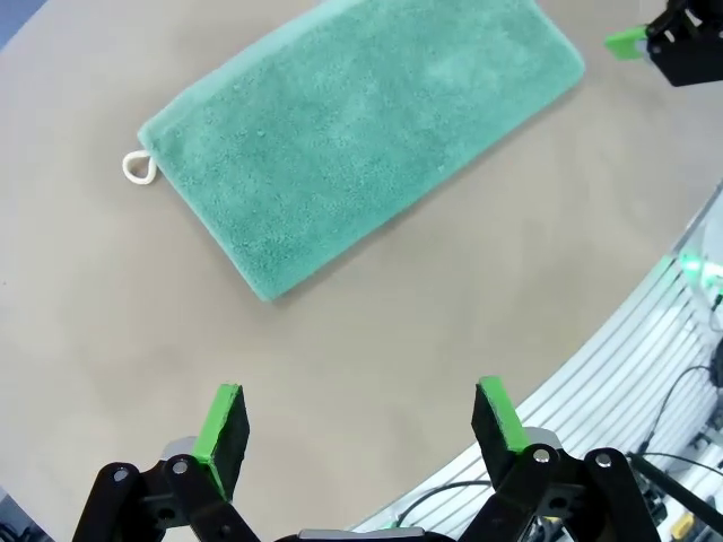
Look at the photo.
Q1. Is point (x=263, y=184) at less than 130 millimetres from the camera?
A1. no

Q2. camera to point (x=632, y=351) distance pls
Roughly is fine. Say it as you would aloud.
A2. five hundred thirty-seven millimetres

Q3. Range to point (x=90, y=388)? Roughly is fine. Say it as you would aloud.
A3. three hundred five millimetres

Q4. Need depth of point (x=233, y=226) from the camera. Roughly is fine. Say it as you would aloud.
A4. three hundred three millimetres

Q5. Give me the depth of point (x=14, y=258). Roughly is fine. Say it as you would aloud.
A5. two hundred seventy-nine millimetres

Q6. At what distance from the camera does point (x=124, y=210) appear? Roughly is fine. Say it as you would aloud.
A6. two hundred ninety millimetres

Q7. Estimate how far from the lens point (x=286, y=223) is. Roughly is fine. Say it as you would aloud.
A7. three hundred seven millimetres

Q8. Measure how far point (x=233, y=226) and point (x=90, y=388) are from each other. Roughly is fine. Say it as you would aloud.
A8. two hundred two millimetres

